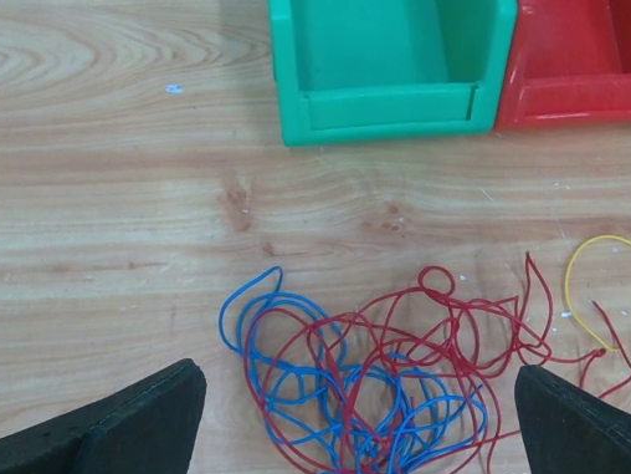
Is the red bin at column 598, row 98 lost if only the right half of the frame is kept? no
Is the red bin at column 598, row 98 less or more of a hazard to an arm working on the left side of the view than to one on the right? less
